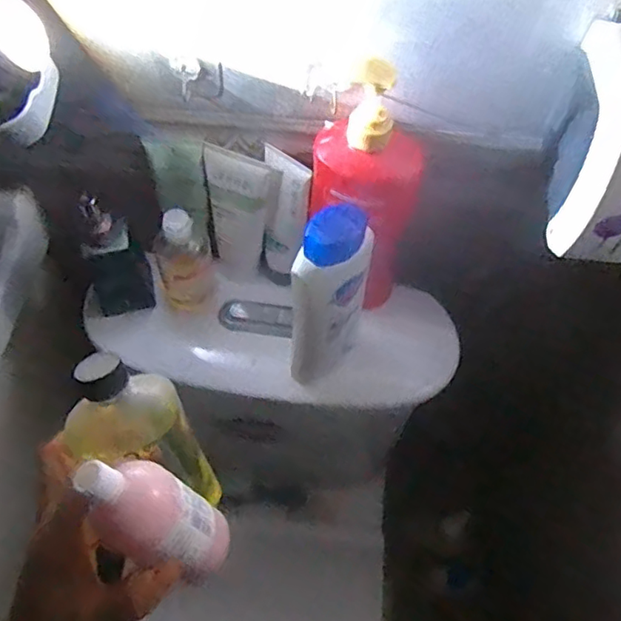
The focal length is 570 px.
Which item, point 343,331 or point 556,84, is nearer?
point 556,84

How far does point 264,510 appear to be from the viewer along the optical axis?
0.864 metres

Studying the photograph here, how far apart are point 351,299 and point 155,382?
0.690 ft

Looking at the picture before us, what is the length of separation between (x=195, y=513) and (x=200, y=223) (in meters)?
0.372

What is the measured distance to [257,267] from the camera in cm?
64.6

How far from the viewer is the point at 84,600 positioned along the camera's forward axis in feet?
0.957

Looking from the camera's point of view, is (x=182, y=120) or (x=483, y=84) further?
(x=182, y=120)

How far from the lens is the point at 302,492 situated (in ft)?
2.885

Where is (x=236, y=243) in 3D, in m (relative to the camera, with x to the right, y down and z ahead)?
(-0.082, -0.075, 0.628)

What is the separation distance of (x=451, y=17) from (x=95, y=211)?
13.73 inches

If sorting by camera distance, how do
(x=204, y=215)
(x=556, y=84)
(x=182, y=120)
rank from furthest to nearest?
(x=204, y=215)
(x=182, y=120)
(x=556, y=84)

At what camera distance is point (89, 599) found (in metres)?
0.292

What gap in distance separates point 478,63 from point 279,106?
16.9 cm

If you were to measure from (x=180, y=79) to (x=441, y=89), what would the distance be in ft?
0.727

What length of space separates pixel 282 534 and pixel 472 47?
69.2 cm

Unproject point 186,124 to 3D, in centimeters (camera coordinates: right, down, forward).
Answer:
(-11.6, -17.3, 52.1)

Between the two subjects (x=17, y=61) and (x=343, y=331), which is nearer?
(x=17, y=61)

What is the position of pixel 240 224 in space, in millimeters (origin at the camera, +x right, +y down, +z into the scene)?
(-76, -93, 611)

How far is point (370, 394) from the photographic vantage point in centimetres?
62.3

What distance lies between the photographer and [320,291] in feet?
1.543

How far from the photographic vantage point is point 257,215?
0.596 meters

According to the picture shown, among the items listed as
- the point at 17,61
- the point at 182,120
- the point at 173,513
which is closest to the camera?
the point at 173,513

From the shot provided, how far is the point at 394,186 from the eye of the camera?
48.4cm
